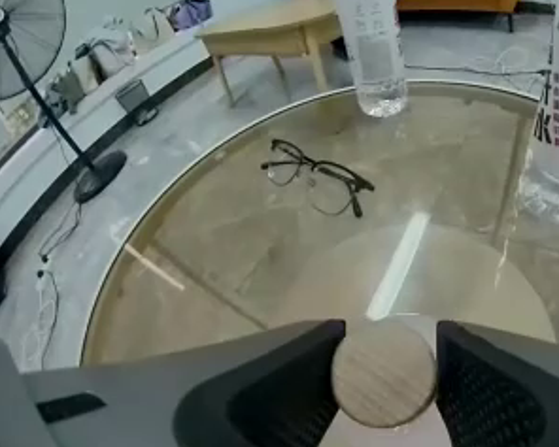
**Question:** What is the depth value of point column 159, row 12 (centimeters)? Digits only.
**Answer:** 209.3

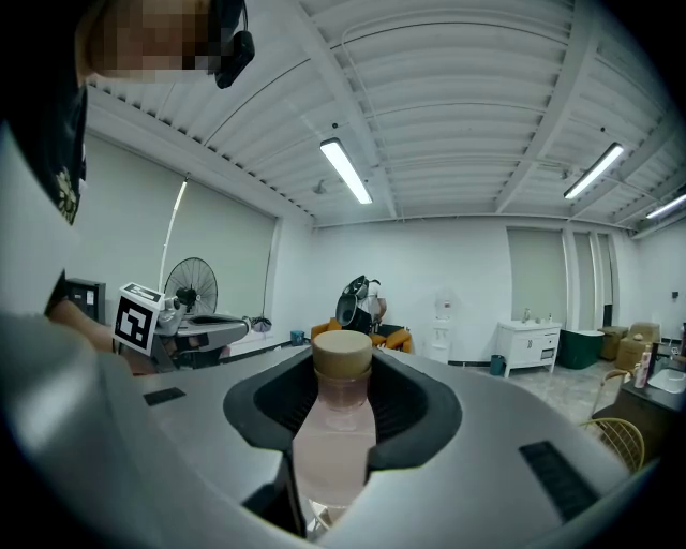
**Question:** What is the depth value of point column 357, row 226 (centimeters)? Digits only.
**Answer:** 354.4

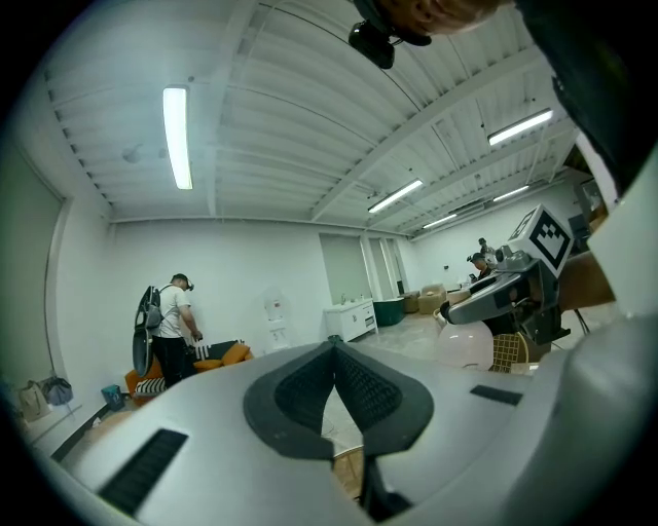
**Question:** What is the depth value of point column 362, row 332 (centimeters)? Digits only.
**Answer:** 303.4

